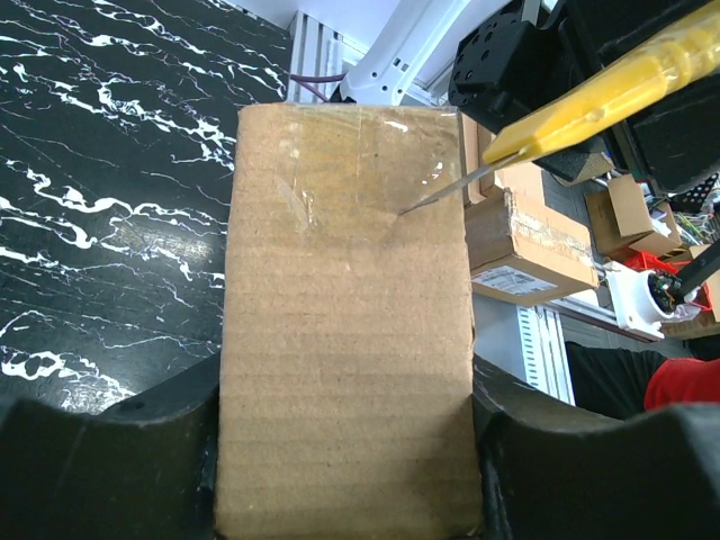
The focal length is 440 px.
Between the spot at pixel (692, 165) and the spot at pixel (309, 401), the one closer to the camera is the spot at pixel (309, 401).
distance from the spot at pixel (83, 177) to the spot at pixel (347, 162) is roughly 47.0 centimetres
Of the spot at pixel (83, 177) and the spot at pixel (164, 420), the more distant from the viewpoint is the spot at pixel (83, 177).
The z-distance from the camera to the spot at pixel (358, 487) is 7.9 centimetres.
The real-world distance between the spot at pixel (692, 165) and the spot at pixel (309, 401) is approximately 10.8 centimetres.
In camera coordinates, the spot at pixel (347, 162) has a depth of 9.6 centimetres.
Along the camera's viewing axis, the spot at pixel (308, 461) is 7.9 centimetres out.
